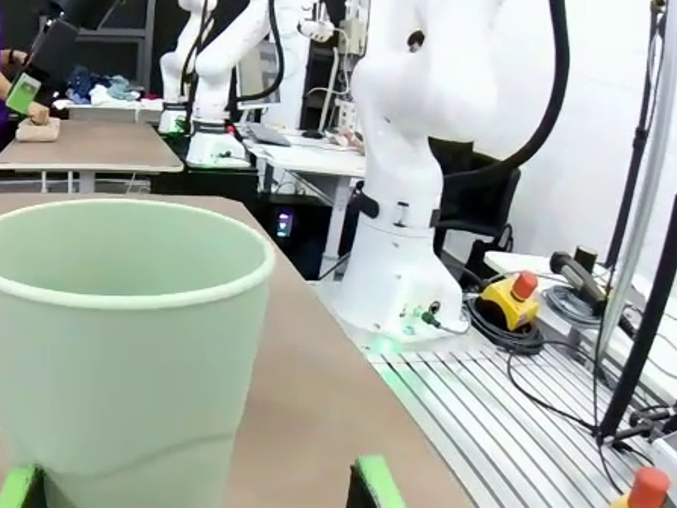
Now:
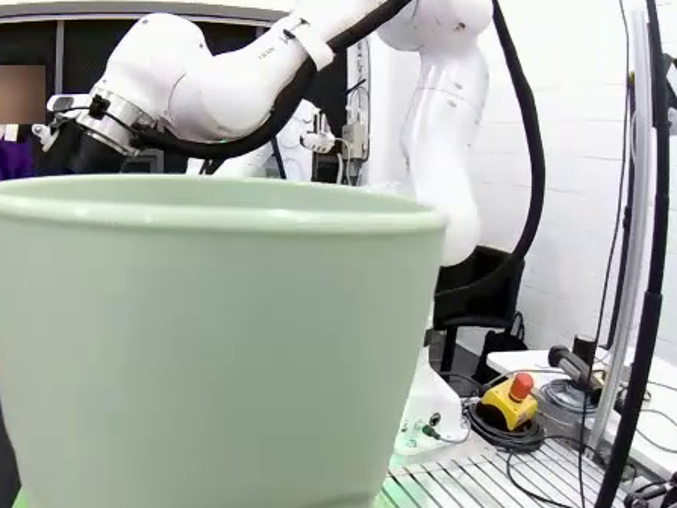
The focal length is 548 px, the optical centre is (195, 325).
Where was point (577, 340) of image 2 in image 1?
[579, 251]
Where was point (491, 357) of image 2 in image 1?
[489, 255]
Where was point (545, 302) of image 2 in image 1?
[537, 217]
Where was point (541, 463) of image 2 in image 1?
[542, 368]
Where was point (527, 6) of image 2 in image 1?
out of view
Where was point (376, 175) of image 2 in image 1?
[371, 72]
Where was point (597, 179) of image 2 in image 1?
[600, 103]
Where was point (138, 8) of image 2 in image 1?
out of view
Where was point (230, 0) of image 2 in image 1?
out of view
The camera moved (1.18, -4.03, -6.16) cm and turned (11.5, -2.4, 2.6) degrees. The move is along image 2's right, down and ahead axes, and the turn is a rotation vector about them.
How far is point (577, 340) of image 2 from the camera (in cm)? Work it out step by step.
Match in image 1: (579, 251)
Lens distortion: too large to triangulate
Depth ≈ 99.9 cm
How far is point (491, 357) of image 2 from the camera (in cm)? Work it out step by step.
Match in image 1: (489, 255)
Lens distortion: too large to triangulate
Depth ≈ 109.5 cm
